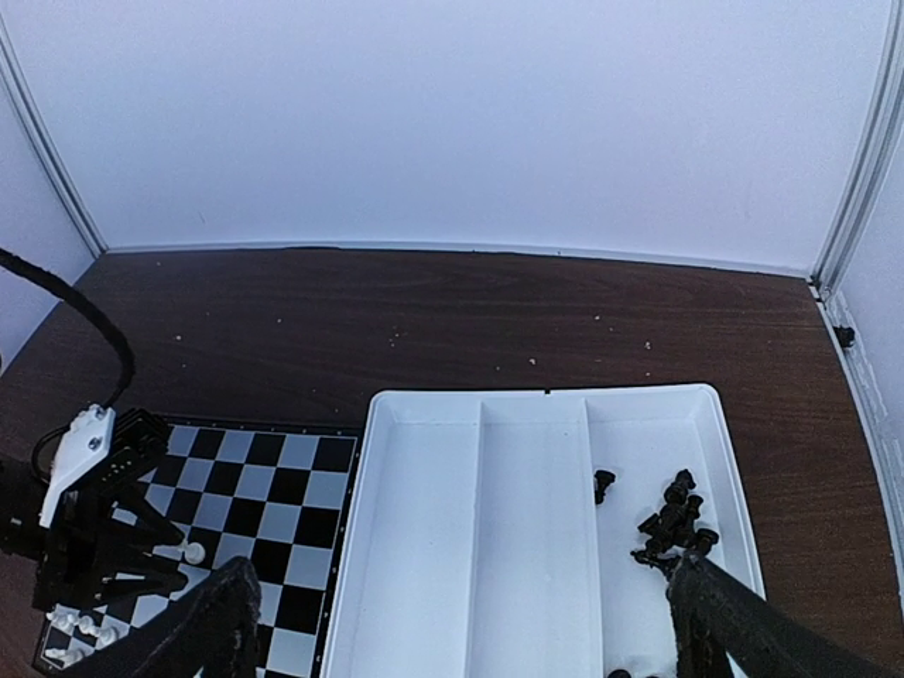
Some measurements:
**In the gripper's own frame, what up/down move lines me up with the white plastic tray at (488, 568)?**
down: 18.1 cm

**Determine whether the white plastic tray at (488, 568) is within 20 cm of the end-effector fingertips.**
no

